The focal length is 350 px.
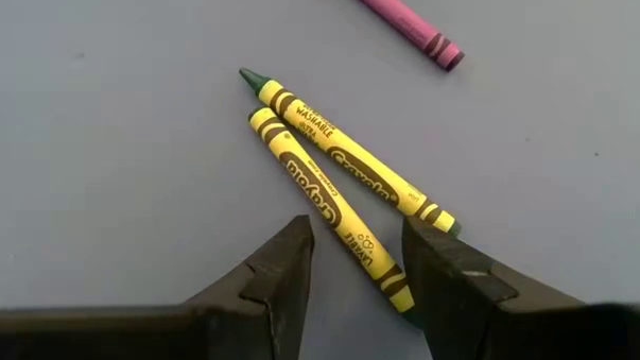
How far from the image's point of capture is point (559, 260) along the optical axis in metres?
0.105

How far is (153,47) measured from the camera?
0.369 ft

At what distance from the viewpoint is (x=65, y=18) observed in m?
0.112

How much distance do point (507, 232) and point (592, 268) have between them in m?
0.028

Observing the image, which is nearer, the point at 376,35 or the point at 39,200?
the point at 39,200

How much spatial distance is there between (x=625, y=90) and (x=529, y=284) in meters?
0.110

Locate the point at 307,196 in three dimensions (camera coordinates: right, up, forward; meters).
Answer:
(-0.004, -0.005, 0.103)

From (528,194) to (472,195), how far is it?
0.062 ft

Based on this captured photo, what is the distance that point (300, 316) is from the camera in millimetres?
90

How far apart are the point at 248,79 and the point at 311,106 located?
0.072 ft

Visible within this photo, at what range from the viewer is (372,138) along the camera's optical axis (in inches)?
4.36

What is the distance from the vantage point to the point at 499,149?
11.4cm

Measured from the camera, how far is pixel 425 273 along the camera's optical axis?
0.283 ft

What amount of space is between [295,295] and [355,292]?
2.1 centimetres

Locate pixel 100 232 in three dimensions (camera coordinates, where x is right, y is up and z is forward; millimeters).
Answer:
(-60, -14, 94)

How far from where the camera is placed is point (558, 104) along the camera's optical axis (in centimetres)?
12.2

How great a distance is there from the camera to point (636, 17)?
0.452ft

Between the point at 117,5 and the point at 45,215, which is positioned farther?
the point at 117,5

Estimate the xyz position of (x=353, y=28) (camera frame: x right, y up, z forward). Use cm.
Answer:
(1.2, 5.4, 12.3)
